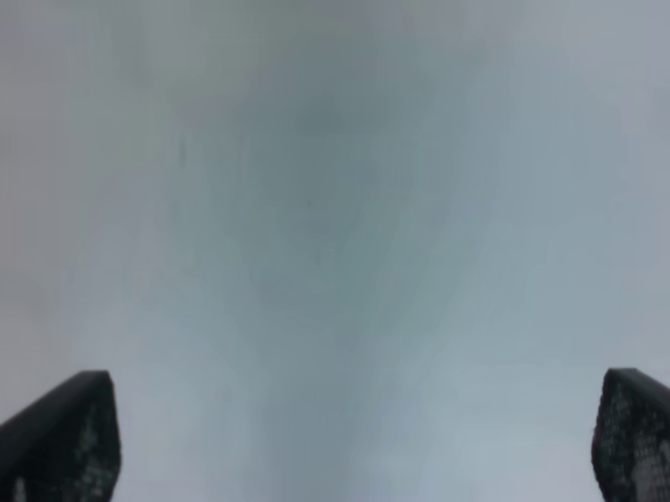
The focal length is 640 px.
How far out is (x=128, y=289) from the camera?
0.348m

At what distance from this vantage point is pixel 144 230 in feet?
1.127

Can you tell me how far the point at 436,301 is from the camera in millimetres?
353

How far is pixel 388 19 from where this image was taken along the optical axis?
33.3 centimetres

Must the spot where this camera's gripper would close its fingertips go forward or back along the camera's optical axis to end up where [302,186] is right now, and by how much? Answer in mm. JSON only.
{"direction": "forward", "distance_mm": 222}

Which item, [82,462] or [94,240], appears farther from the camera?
[94,240]

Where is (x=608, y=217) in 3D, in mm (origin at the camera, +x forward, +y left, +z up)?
(348, -147, 19)

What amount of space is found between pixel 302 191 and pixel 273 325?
7.6 centimetres

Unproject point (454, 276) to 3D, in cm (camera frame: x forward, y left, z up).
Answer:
(35.1, -6.5, -1.4)

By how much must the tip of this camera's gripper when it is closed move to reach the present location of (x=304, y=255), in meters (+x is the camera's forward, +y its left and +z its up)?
(0.227, 0.021, 0.028)

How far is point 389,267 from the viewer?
0.350 meters

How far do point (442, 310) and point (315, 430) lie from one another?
0.323ft

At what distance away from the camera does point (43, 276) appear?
346 mm

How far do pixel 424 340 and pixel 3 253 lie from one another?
9.13 inches

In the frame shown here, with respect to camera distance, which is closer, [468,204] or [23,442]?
[23,442]

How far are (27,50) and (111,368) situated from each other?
0.173 meters

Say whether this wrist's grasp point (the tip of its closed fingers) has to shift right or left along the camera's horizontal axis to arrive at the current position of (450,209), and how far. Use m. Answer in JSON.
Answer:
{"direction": "right", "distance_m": 0.059}

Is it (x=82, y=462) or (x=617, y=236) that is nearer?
(x=82, y=462)

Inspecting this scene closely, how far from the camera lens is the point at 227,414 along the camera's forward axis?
35.8 cm

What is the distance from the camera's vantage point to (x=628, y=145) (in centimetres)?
34.4

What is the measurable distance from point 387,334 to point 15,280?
203 millimetres

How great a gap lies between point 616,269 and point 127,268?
0.266 metres

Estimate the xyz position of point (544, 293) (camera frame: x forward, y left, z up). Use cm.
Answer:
(35.3, -11.4, -2.3)

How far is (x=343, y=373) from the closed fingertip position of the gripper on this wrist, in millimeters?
240

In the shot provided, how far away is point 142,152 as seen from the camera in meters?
0.338
